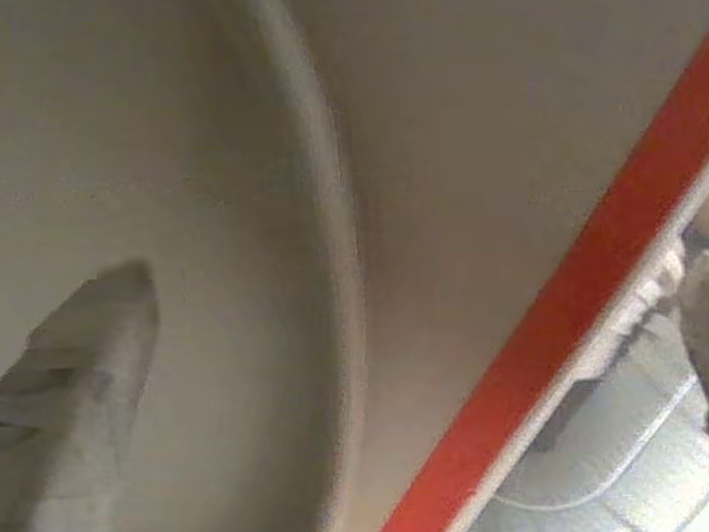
Where along the depth axis is the surface at (583, 437), counting from the camera?
35.3 cm.
What's the distance to the surface at (478, 457) from the camera position?
13.9 cm.
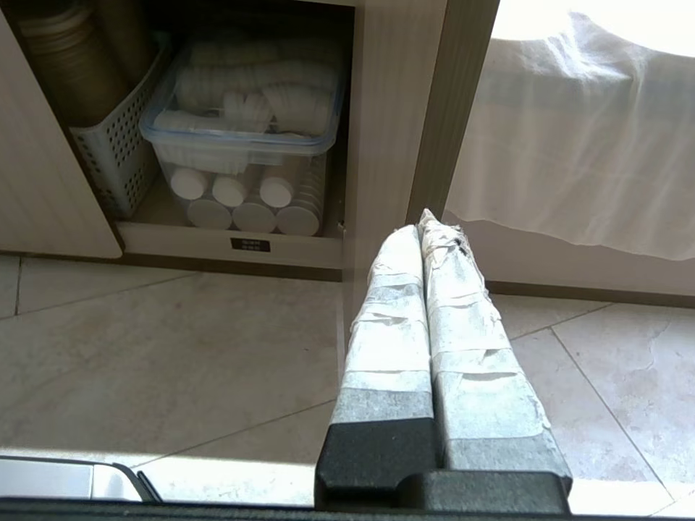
Where along the depth axis is the white cloth @ (642, 159), counting from the camera?
63.2 cm.
What's the distance to the surface at (652, 408) from the camera position?
77.8 cm.
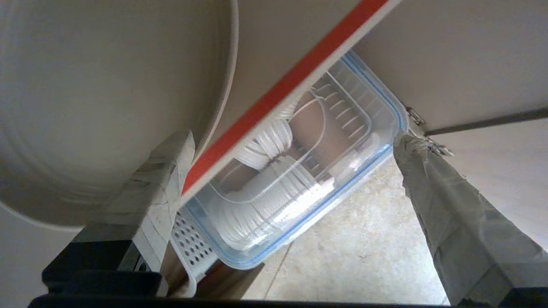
Where along the depth axis is the dish @ (107, 98), counting from the camera?
17.2 cm.
What's the distance to the surface at (317, 155) from the camera position?
36.3 cm.
